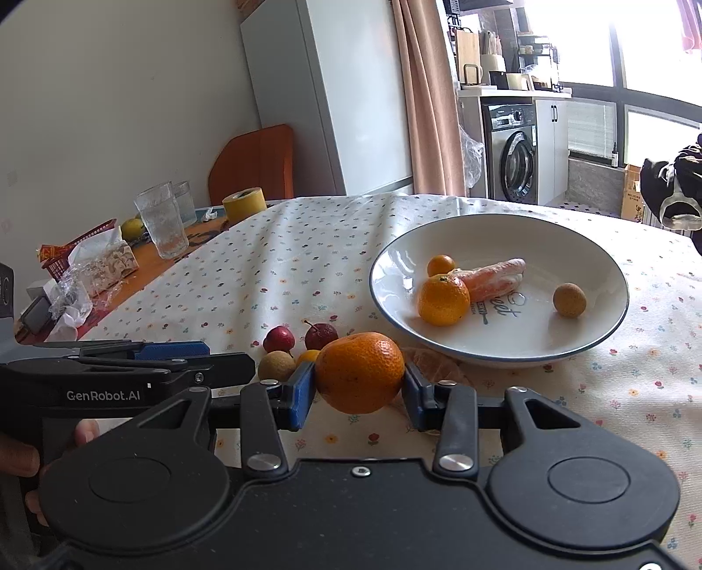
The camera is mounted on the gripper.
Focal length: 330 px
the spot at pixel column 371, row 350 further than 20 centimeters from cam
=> no
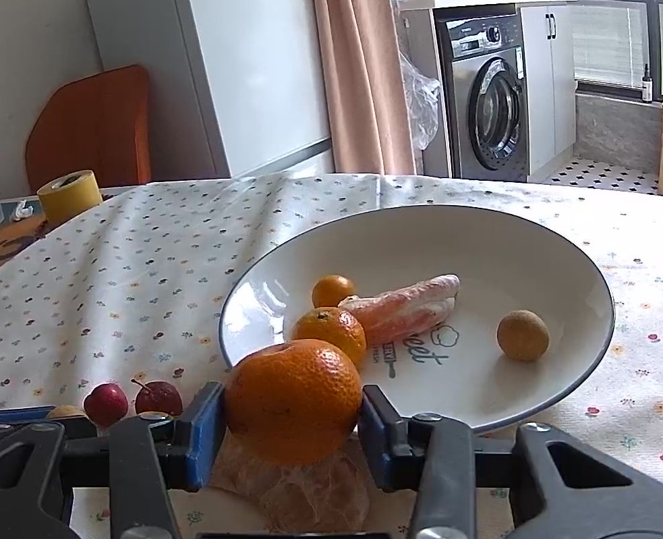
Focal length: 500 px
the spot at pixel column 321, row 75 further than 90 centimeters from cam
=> yes
